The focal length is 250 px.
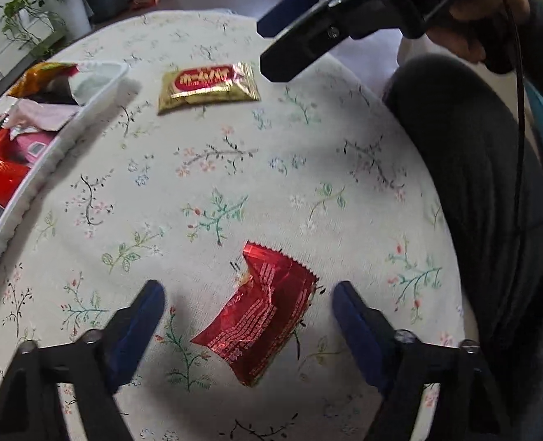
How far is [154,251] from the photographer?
138 millimetres

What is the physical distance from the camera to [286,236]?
14.4 centimetres

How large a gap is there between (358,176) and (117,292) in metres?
0.169

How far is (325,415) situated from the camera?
4.11 inches

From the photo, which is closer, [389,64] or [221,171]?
[221,171]

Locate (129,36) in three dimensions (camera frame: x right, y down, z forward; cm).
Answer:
(-20.0, -27.2, 25.7)

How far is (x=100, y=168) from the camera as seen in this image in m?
0.162

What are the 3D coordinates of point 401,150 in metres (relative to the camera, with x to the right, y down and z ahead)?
(0.101, -0.053, 0.173)

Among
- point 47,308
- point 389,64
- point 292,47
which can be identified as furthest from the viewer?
point 389,64

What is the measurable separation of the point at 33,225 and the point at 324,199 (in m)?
0.226

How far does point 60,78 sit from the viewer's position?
162 mm

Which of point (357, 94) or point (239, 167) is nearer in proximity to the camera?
point (239, 167)

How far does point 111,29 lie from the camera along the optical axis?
0.279 metres

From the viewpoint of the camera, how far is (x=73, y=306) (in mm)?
120

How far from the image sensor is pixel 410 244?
14.1cm

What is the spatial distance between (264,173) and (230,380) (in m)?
0.125

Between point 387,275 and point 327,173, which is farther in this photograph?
point 327,173

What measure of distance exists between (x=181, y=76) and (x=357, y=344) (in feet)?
0.782

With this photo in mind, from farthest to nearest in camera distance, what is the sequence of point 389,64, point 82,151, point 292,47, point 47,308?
point 389,64 → point 82,151 → point 47,308 → point 292,47

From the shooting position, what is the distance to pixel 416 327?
120 mm

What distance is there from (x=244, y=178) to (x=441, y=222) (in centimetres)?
14.1

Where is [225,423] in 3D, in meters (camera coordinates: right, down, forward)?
(-0.021, 0.108, 0.101)

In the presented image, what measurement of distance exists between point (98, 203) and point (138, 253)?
0.180 feet
